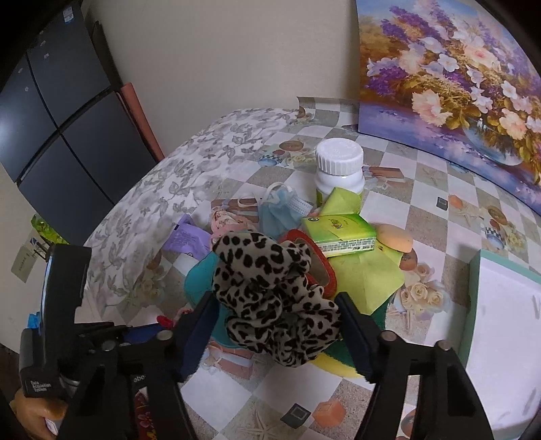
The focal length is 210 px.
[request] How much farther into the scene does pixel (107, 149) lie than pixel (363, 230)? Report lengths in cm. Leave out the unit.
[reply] 70.6
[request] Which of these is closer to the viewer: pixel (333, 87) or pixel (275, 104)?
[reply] pixel (333, 87)
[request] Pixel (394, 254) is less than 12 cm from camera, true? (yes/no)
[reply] no
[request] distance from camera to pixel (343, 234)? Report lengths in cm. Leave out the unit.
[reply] 17.5
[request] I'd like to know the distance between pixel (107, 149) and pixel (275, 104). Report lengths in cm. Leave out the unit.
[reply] 108.2
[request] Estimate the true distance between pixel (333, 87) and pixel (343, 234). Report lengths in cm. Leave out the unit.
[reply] 48.2
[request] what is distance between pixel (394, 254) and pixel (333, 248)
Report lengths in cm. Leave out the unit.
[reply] 7.7
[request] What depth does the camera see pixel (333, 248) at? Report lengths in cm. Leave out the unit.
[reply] 17.7
